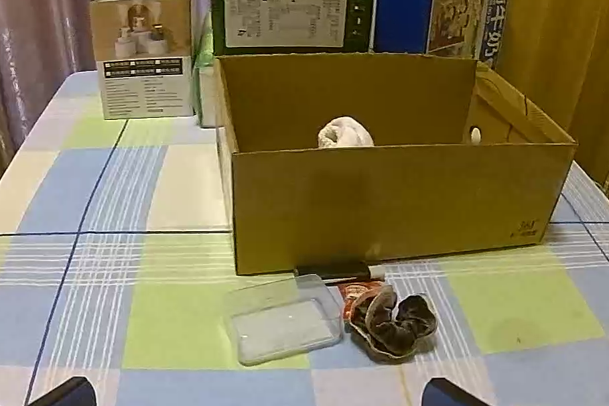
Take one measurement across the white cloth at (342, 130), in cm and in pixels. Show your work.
Physical span ≈ 4.8 cm
Endpoints: (319, 132), (366, 130)
Span in pixels = sqrt((366 - 319)^2 + (132 - 130)^2) = 47 px
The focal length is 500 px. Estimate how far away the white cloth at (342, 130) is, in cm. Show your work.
Distance from the camera = focal length * physical span / span in pixels = 500 * 4.8 / 47 = 51.1 cm
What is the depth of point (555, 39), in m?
0.810
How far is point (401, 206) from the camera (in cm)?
42.1
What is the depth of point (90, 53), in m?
1.538
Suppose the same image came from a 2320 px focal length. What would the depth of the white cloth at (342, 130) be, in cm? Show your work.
Distance from the camera = focal length * physical span / span in pixels = 2320 * 4.8 / 47 = 236.9 cm
